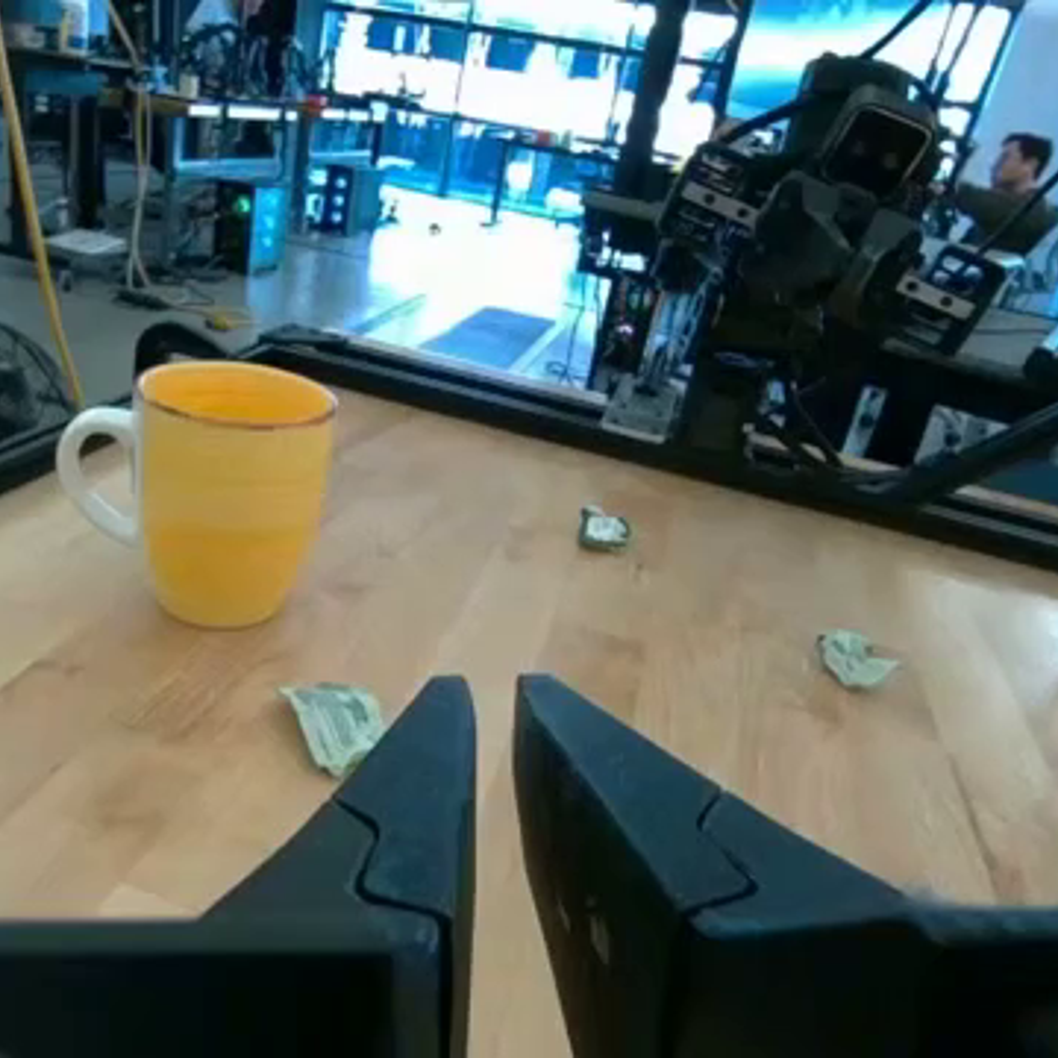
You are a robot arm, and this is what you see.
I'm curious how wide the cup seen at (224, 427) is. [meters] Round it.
0.12 m

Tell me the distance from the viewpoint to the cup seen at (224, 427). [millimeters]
377 mm

